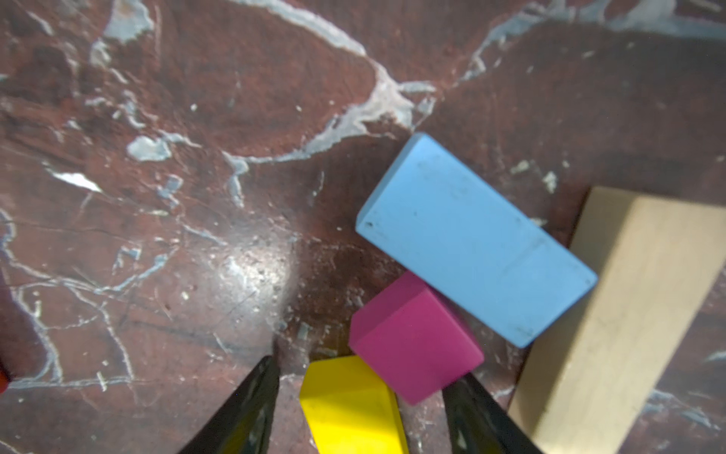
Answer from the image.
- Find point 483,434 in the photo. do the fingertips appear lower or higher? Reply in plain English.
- In the photo, the fingertips appear higher than point 483,434.
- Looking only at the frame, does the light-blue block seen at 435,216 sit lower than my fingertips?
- No.
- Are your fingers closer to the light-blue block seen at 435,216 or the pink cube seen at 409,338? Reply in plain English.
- Of the light-blue block seen at 435,216 and the pink cube seen at 409,338, the one the claw is nearest to is the pink cube.
